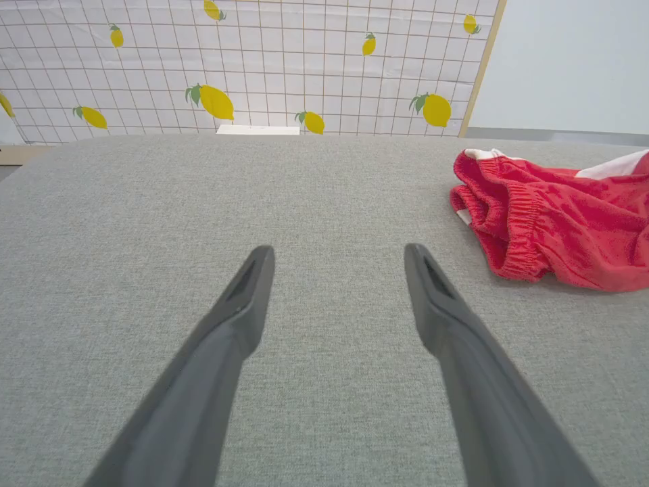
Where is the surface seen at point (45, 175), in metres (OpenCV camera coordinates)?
(-0.297, -0.073, 0.342)

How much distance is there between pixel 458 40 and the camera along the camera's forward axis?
76.6 cm

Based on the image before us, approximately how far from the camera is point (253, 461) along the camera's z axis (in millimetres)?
162

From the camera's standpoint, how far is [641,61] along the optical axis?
3.172 ft

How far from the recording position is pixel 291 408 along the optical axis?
0.582 ft

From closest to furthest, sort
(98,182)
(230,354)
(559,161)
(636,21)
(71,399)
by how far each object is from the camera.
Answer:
1. (230,354)
2. (71,399)
3. (98,182)
4. (559,161)
5. (636,21)

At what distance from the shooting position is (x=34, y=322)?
0.209m

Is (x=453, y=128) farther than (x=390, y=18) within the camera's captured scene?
Yes

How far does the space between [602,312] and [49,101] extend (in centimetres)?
120.5

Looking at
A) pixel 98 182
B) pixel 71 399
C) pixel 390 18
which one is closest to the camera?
pixel 71 399

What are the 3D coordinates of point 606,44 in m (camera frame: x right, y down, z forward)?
(0.863, -0.609, 0.933)

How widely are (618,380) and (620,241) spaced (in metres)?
0.110

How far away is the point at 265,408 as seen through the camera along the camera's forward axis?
177 millimetres

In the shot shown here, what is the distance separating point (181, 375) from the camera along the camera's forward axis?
6.4 centimetres

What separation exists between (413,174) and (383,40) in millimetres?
595

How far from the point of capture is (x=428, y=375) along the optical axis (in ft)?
0.623

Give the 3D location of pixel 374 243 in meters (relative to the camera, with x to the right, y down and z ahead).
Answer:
(0.040, -0.001, 0.260)

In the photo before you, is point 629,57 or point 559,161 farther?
point 629,57

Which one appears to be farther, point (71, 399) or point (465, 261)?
point (465, 261)

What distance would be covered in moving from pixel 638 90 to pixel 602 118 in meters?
0.127

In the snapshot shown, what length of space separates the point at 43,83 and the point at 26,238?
0.840m

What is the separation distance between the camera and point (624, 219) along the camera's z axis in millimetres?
241

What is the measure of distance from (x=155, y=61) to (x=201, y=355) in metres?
0.944
